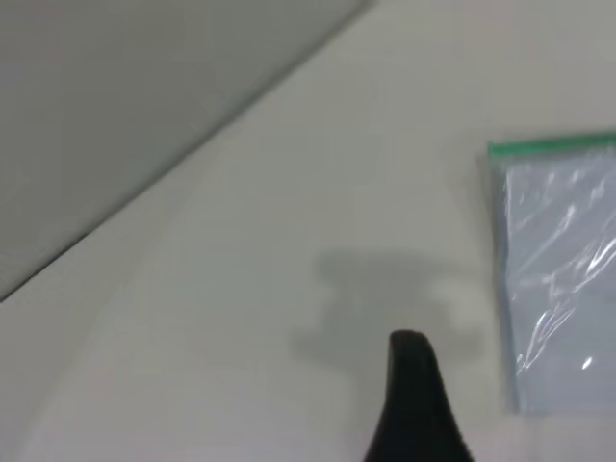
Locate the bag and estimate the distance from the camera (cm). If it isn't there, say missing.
(501, 155), 50.2 cm

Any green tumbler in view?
no

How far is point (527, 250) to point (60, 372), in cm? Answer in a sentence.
distance from point (527, 250) to point (60, 372) is roughly 43.4 cm

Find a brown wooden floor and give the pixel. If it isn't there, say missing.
missing

